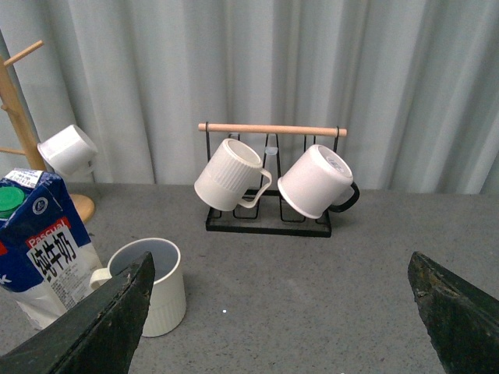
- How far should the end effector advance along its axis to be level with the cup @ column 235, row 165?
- Counting only the direction the gripper points, the cup @ column 235, row 165 is ahead of the jaw tips by 0.356m.
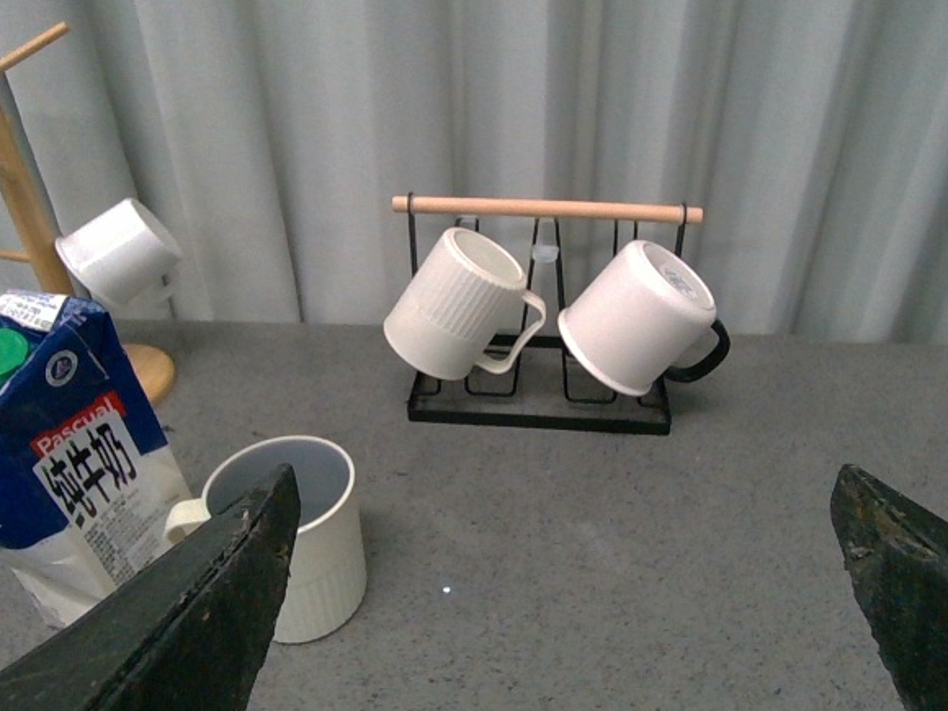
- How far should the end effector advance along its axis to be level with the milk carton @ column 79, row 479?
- Counting only the direction the gripper points, the milk carton @ column 79, row 479 is ahead of the jaw tips by 0.159m.
